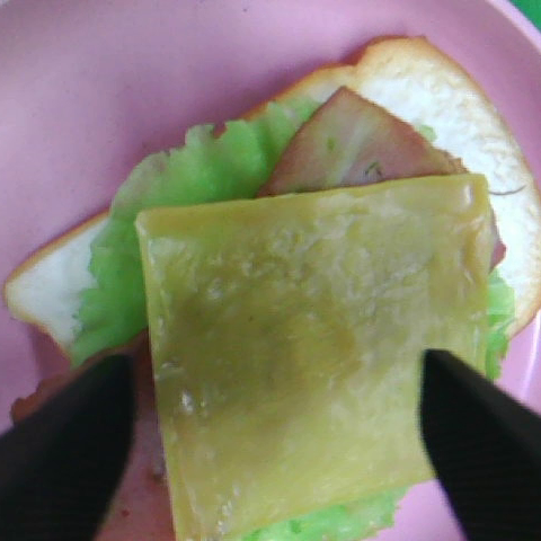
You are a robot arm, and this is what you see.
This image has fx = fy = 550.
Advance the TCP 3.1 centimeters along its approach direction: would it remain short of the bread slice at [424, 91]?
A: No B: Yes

B

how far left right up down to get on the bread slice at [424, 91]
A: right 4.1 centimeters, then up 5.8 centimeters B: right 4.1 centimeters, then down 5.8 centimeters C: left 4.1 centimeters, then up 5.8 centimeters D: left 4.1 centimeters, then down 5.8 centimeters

A

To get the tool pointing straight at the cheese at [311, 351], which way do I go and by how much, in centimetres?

right 0.9 centimeters, then up 0.2 centimeters

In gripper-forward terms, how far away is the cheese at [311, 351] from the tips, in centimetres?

1.3 centimeters

